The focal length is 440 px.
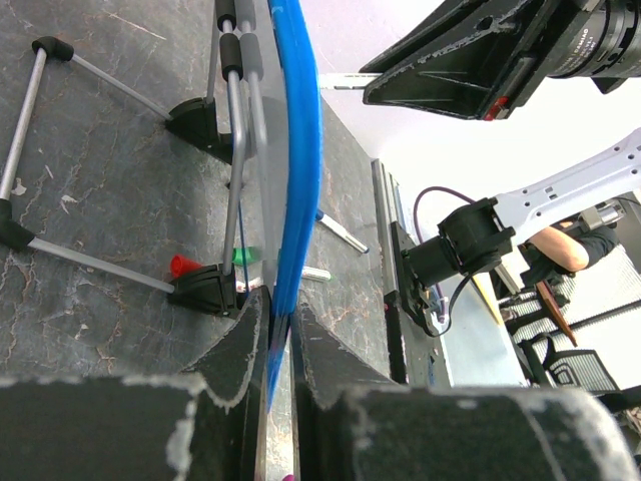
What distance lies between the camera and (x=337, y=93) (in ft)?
2.620

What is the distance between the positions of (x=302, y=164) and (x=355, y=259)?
1.440ft

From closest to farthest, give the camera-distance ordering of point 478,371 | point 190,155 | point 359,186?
1. point 190,155
2. point 359,186
3. point 478,371

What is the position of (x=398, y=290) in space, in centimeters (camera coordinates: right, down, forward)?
(10.0, 6.5, 57.6)

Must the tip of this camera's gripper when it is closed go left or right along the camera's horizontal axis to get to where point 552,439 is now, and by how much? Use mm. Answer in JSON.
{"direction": "right", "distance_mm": 31}

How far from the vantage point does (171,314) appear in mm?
245

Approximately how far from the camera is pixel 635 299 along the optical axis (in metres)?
2.959

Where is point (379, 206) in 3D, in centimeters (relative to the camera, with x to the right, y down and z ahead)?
(9.5, -5.6, 73.2)

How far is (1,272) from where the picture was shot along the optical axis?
176 mm

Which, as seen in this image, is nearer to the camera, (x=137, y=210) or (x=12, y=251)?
(x=12, y=251)

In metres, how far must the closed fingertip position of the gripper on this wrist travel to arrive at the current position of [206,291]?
0.114

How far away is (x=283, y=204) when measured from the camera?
9.7 centimetres

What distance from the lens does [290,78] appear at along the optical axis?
0.085 meters

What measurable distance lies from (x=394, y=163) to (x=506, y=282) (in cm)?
86.5

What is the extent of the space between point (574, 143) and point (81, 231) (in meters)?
0.916

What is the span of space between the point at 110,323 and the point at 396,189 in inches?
28.55

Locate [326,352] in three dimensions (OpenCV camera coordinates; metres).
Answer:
(0.001, 0.023, 0.090)

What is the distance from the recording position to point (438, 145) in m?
0.879

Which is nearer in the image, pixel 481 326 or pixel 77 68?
pixel 77 68

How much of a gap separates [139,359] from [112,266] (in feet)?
0.169

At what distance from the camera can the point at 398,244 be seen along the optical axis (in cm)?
67.2

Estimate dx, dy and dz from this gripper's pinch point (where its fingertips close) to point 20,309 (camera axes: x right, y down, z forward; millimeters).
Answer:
(-115, 10, 27)

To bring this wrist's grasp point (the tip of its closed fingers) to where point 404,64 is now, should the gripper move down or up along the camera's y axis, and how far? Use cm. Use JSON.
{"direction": "up", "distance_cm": 13.0}

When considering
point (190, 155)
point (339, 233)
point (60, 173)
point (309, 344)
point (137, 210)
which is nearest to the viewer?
point (309, 344)

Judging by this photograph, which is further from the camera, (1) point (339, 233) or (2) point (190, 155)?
(1) point (339, 233)

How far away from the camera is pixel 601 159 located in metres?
0.544

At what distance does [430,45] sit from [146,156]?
0.653 ft
